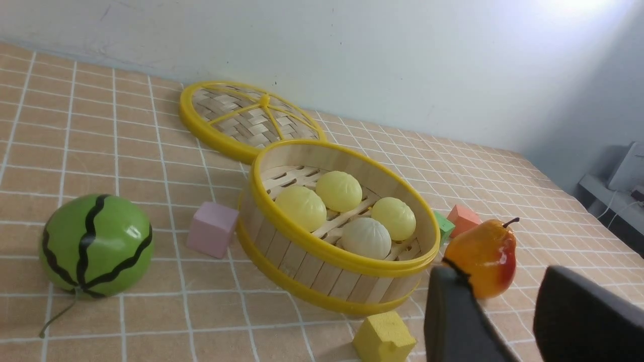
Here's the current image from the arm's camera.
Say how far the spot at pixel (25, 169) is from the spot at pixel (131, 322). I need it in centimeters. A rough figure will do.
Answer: 20 centimeters
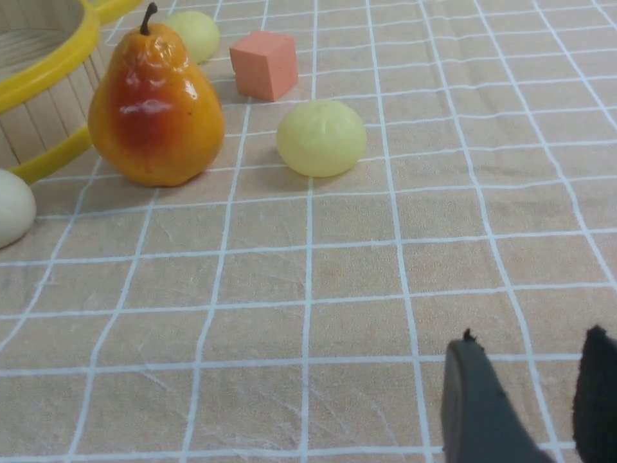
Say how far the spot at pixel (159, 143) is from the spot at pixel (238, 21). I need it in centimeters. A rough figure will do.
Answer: 28 centimeters
